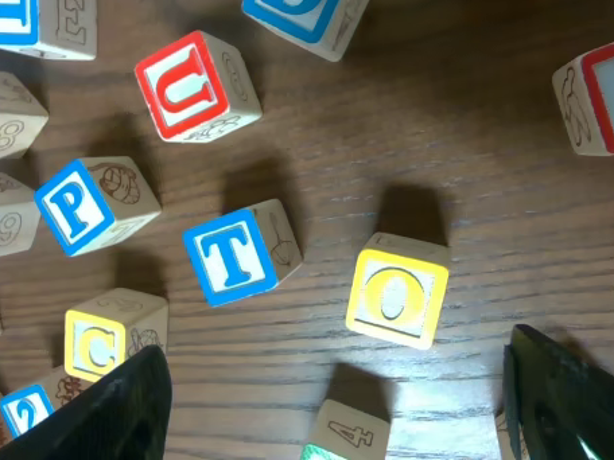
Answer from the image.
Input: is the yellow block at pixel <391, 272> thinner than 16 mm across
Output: No.
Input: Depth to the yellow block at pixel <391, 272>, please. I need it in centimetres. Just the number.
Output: 14.2
